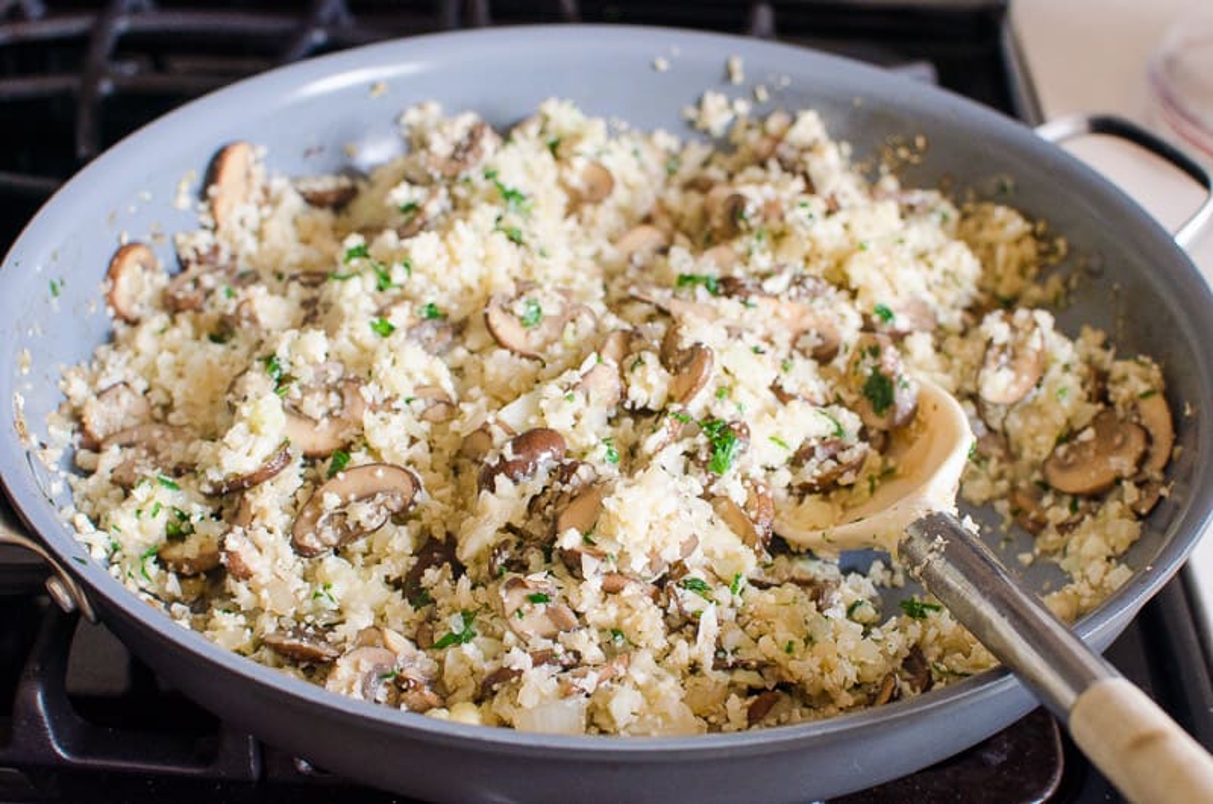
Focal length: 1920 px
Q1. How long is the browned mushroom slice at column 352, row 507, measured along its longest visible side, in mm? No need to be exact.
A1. 33 millimeters.

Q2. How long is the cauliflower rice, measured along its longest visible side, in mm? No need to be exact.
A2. 279 millimeters.

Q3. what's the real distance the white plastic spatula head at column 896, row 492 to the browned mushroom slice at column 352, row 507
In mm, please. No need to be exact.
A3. 135 millimeters.

